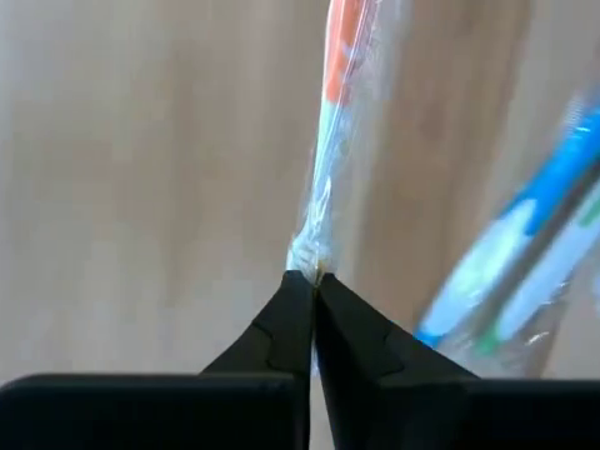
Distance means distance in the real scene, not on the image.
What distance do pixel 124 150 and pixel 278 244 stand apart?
65 millimetres

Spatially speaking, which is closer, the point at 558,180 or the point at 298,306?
the point at 298,306

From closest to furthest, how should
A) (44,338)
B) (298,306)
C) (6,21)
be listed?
(298,306)
(6,21)
(44,338)

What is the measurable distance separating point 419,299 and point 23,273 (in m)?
0.15

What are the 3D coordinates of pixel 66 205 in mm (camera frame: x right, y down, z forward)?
(-85, -7, 142)

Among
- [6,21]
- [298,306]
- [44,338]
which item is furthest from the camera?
[44,338]

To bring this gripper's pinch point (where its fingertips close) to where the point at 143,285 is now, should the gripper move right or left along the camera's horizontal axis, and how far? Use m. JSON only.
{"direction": "left", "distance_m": 0.063}

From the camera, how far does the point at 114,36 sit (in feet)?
0.44

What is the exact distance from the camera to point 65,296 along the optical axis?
147mm

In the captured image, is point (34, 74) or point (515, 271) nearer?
point (34, 74)

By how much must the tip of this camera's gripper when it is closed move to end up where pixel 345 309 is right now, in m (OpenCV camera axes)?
(0.006, -0.003, -0.028)

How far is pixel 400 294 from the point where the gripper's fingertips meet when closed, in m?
0.06

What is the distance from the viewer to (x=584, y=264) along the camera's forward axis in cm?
15.8

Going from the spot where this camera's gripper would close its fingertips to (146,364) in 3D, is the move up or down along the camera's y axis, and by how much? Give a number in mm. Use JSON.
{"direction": "down", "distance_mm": 35}

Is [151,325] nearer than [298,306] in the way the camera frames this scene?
No

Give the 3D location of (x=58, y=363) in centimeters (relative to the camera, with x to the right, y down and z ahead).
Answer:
(-9.5, 5.4, 15.2)

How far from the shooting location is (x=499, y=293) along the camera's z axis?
15.6 cm

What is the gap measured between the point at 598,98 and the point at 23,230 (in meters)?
0.21

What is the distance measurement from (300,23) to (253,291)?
0.10 metres

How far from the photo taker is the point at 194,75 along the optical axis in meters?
0.14

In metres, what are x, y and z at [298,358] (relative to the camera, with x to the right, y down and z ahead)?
(0.000, 0.021, 0.063)

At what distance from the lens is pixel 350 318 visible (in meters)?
0.08

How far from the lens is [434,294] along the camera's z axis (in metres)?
0.16

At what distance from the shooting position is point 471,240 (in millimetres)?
155

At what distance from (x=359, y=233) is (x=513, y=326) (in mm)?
71

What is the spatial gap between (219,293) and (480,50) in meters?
0.13

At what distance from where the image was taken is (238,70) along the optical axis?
0.14 meters
